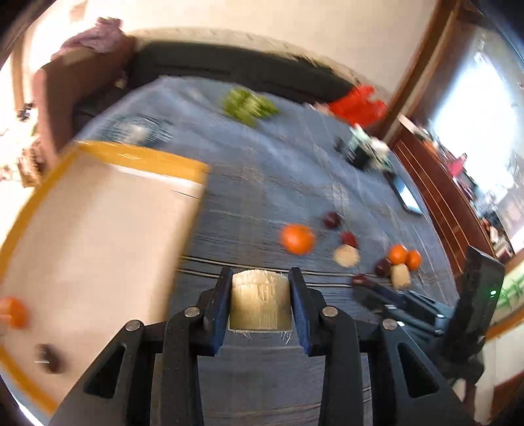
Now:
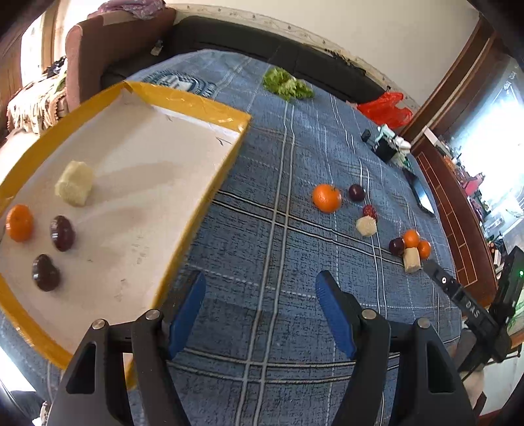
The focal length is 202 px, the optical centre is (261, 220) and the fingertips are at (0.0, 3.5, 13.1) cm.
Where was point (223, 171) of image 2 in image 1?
[185, 233]
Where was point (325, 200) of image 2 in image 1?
[297, 243]
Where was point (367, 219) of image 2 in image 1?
[347, 248]
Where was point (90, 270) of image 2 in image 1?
[85, 351]
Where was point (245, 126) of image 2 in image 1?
[200, 175]
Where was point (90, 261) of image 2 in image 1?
[83, 342]
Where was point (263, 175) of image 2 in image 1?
[228, 227]
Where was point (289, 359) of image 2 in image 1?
[277, 406]
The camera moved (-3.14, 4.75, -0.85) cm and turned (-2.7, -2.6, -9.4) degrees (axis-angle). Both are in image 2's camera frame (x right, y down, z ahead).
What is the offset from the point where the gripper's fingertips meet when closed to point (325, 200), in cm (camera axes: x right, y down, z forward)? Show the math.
Same point in image 1: (297, 243)
Lens distortion: small
Corrected for the turn = (297, 243) rotated by (2.7, 2.6, 9.4) degrees = (303, 240)
Shift in y = 240 - 200 = 40 px
Pixels from centre = 240 - 220 = 20 px
Depth = (focal length * move down - pixels from centre * move ahead) / shift = (202 * 4.75 - 20 * (-0.85)) / 40 = (959.5 - (-17)) / 40 = 976.5 / 40 = 24.4 cm
Right of the camera ~ 8.0 cm
Down from the camera ~ -2.5 cm
From the fingertips = (right, down, depth) - fingertips = (8.0, -2.5, 24.4) - (0.0, 3.5, 13.1) = (8.0, -6.0, 11.3) cm
Between the fingers? no
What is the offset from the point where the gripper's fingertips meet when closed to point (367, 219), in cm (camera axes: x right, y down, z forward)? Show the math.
Same point in image 1: (347, 248)
Lens distortion: too large to triangulate
Depth by eye ~ 25.6 cm
Right of the camera ~ 15.0 cm
Down from the camera ~ -0.1 cm
From the fingertips = (right, down, depth) - fingertips = (15.0, -0.1, 25.6) - (0.0, 3.5, 13.1) = (15.0, -3.6, 12.5) cm
Between the fingers? no
